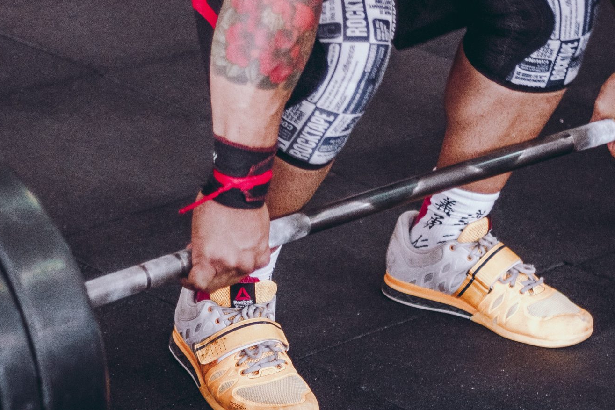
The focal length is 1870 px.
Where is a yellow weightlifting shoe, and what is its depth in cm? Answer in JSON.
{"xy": [481, 285], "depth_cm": 238.6}
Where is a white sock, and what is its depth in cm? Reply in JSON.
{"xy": [449, 216], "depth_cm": 237.1}
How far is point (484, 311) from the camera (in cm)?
238.8
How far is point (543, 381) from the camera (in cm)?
230.0
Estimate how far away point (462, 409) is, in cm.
223.2
